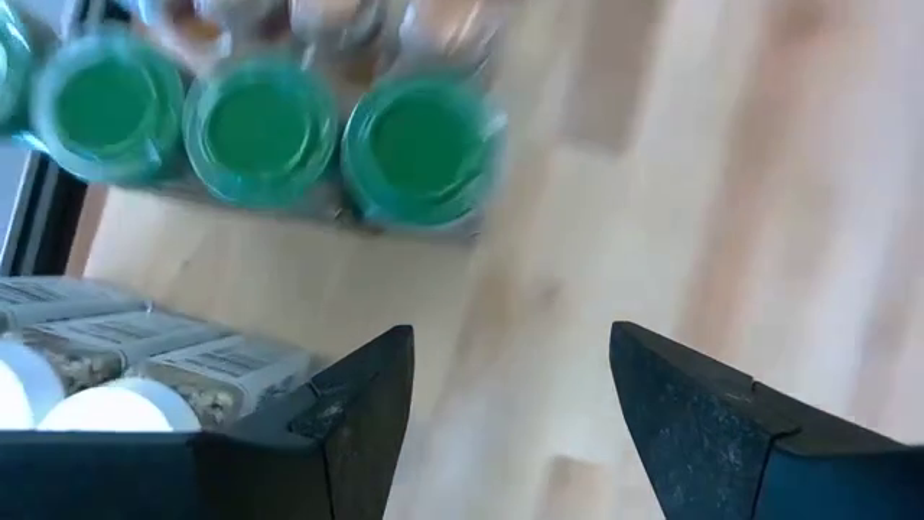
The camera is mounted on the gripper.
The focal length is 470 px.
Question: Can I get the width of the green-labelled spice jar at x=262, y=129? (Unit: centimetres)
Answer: Probably around 4.1 centimetres.

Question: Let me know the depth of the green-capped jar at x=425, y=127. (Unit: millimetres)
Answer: It's roughly 125 millimetres from the lens.

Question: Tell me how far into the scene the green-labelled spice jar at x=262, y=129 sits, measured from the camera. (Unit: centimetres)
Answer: About 12.5 centimetres from the camera.

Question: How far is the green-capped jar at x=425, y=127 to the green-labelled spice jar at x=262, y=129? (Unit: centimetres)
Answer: Close to 4.4 centimetres.

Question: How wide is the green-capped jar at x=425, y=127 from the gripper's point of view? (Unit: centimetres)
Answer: Looks like 4.1 centimetres.

